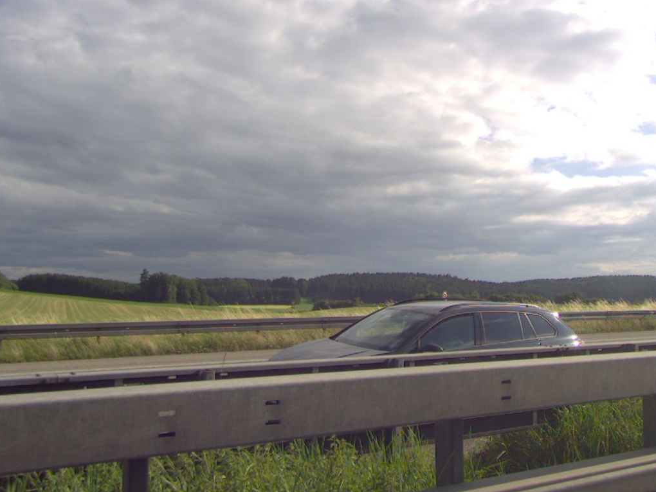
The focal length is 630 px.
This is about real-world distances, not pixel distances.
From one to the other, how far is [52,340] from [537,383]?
1084 cm

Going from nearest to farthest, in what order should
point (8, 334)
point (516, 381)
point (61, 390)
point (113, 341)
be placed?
point (516, 381)
point (61, 390)
point (8, 334)
point (113, 341)

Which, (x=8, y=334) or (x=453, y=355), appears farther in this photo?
(x=8, y=334)

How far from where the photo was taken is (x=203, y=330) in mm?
15974

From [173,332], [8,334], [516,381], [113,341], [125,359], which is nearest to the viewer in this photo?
[516,381]

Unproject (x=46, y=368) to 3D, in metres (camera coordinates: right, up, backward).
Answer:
(-4.92, -2.07, -11.18)

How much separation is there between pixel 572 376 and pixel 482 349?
3.92 metres

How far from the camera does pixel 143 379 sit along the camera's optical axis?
1032 cm

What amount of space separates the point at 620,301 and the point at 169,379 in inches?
770

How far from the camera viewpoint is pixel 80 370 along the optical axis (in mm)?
11145

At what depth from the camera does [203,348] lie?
1526 cm

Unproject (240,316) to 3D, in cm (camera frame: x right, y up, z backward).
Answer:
(-225, -176, -1646)

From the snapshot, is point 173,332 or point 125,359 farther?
point 173,332

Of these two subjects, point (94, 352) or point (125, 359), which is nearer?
point (125, 359)

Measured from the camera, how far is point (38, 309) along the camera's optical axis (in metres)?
15.0

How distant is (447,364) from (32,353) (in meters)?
11.5

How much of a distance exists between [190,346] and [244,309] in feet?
7.54

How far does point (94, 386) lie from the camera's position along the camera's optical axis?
9619 mm

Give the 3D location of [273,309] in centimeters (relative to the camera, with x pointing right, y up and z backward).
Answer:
(-152, -171, -1766)

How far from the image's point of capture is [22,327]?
1421 centimetres

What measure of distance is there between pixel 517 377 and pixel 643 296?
21830mm

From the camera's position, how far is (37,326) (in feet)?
46.8

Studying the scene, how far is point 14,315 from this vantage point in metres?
14.5
